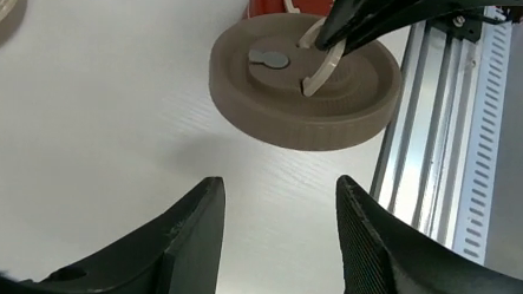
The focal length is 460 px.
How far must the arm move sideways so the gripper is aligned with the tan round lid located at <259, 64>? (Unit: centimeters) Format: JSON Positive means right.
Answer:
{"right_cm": -1.1}
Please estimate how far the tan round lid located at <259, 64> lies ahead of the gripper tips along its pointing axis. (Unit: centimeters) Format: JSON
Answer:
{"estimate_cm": 12.2}
